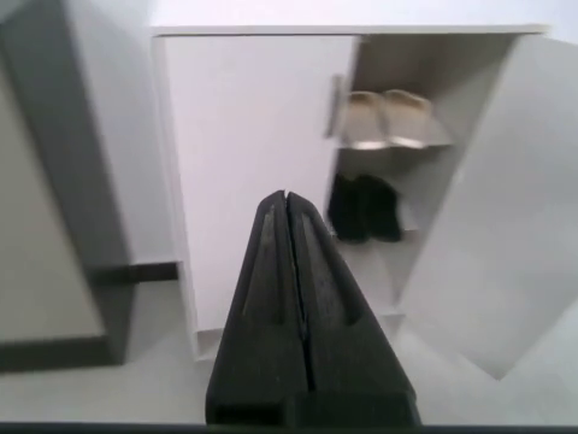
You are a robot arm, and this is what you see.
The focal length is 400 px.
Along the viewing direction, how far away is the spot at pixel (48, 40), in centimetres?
63.0 centimetres.

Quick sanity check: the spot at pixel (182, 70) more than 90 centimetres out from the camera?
No.

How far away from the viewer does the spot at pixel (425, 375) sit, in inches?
43.9 inches.

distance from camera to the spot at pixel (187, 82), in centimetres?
55.2 centimetres.

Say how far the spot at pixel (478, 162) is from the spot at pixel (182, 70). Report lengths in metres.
0.530 metres.

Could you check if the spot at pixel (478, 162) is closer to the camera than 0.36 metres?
No.

